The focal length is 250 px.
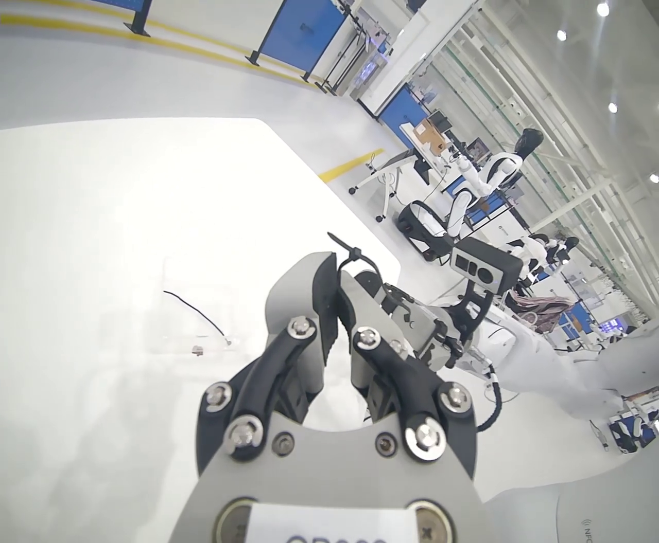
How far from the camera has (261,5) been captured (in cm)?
222.9

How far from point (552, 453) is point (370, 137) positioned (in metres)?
4.872

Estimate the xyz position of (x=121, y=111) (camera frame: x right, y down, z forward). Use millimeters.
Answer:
(-1136, -845, 1216)

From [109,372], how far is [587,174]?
6.245 meters

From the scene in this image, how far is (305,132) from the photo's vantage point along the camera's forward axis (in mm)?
2648

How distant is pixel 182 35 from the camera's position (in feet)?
6.309

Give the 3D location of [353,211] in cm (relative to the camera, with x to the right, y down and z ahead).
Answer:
(18.1, -57.9, 236.2)

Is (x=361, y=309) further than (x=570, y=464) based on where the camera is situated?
No

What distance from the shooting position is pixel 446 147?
6.991ft

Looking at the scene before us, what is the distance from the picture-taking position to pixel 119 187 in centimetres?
31.1

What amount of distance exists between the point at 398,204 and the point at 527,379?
3.102 metres

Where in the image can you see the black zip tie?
[355, 256]

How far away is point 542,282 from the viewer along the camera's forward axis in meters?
3.544

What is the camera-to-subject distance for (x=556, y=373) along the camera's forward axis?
1.056 ft

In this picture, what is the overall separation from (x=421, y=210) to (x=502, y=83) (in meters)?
3.612

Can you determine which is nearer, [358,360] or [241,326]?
[358,360]

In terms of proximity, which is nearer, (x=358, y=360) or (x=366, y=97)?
(x=358, y=360)

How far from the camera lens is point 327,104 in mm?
3723
